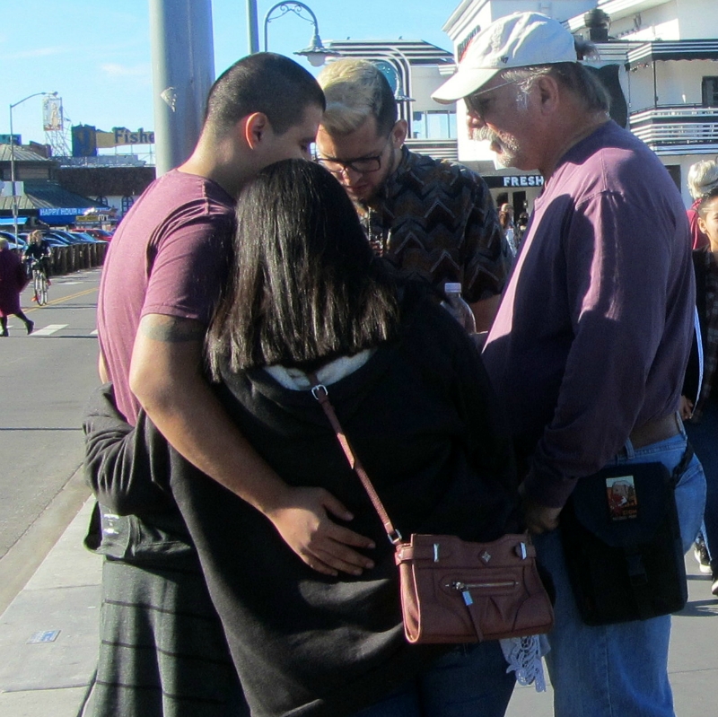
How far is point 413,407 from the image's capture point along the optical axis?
1.71 meters

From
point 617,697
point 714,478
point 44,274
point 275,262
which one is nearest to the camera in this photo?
point 275,262

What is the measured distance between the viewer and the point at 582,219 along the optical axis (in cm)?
195

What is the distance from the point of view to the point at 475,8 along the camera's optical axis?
3700 cm

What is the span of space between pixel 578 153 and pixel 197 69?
5.60 ft

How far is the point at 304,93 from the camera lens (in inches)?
82.3

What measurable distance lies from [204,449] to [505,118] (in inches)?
40.3

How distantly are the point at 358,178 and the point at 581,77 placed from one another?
2.58 ft

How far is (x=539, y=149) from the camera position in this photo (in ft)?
7.16

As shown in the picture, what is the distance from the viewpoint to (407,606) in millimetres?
1666

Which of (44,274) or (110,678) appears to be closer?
(110,678)

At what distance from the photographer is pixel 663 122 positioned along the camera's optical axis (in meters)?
33.9

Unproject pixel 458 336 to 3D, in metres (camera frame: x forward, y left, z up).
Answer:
(1.77, -0.18, 0.04)

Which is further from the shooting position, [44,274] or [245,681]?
[44,274]

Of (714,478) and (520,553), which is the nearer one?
(520,553)

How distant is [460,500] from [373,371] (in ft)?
0.94

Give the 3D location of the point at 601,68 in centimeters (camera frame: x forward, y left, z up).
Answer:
(235, -59, 70)

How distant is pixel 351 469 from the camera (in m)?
1.71

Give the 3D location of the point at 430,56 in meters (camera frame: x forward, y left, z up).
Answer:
(42.09, -3.10, 13.13)

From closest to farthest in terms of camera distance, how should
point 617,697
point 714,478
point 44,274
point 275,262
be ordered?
point 275,262
point 617,697
point 714,478
point 44,274

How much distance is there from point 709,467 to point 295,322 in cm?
277

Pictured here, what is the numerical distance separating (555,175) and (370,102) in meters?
0.70

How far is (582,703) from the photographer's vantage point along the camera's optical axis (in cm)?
205
